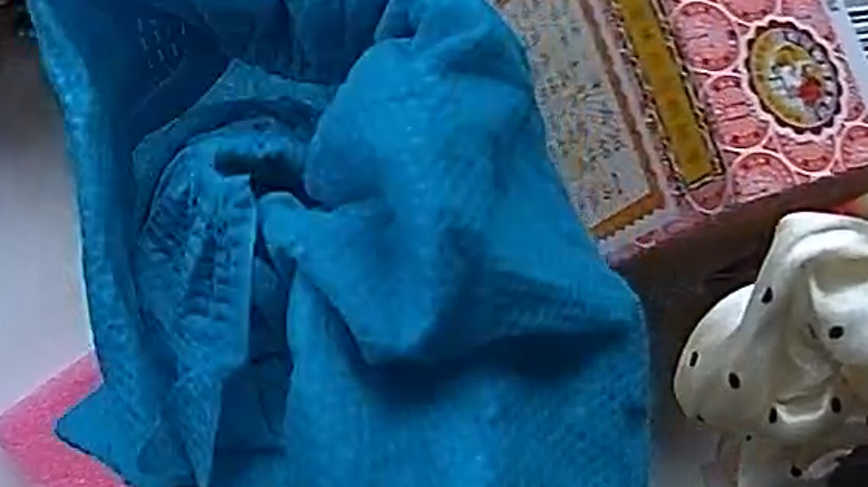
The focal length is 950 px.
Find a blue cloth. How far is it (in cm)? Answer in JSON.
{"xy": [365, 337], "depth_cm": 7.2}
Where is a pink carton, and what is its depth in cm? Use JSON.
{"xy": [726, 16], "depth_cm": 15.8}
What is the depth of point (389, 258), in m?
0.075
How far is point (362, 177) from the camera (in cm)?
7.9
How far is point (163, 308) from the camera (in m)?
0.084
